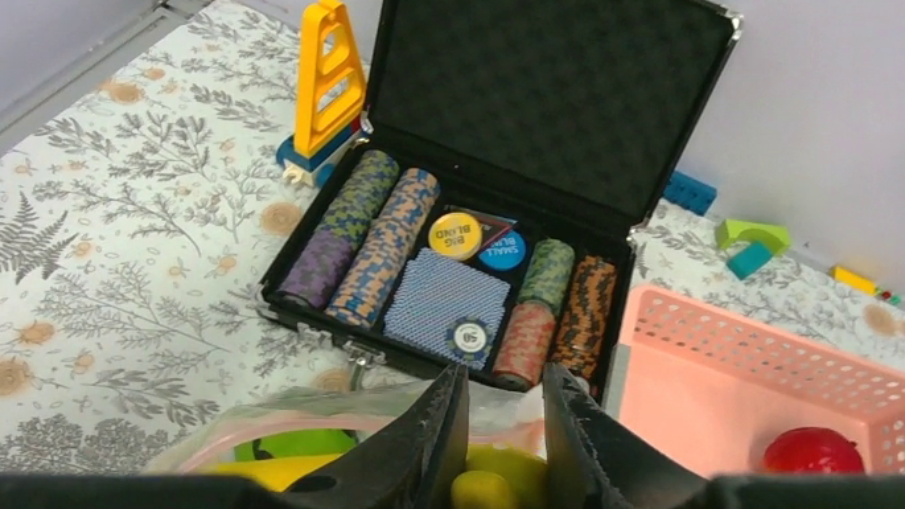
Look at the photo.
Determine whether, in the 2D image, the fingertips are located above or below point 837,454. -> above
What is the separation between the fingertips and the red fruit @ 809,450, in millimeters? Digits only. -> 402
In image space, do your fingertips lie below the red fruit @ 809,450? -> no
